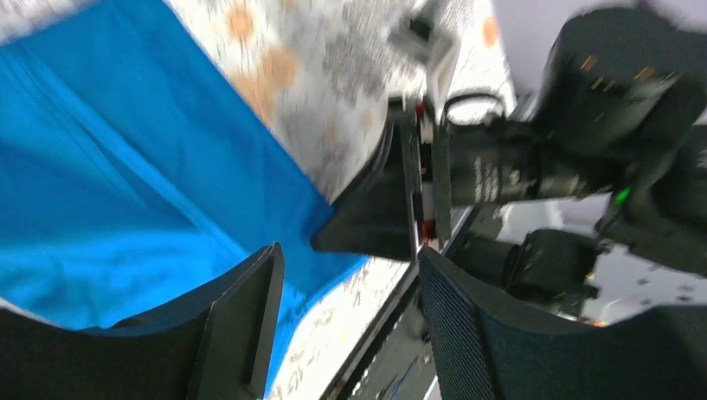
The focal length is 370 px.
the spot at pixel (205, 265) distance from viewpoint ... 240 mm
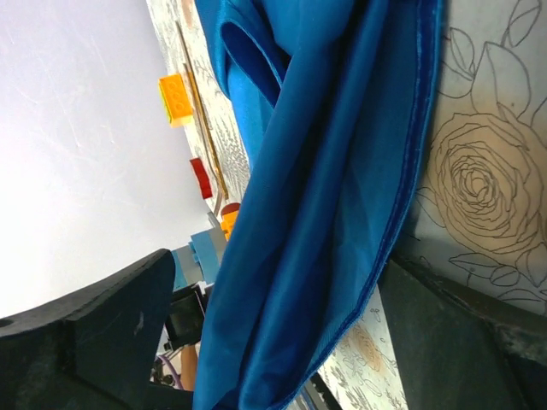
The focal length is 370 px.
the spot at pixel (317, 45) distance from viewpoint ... 108 mm
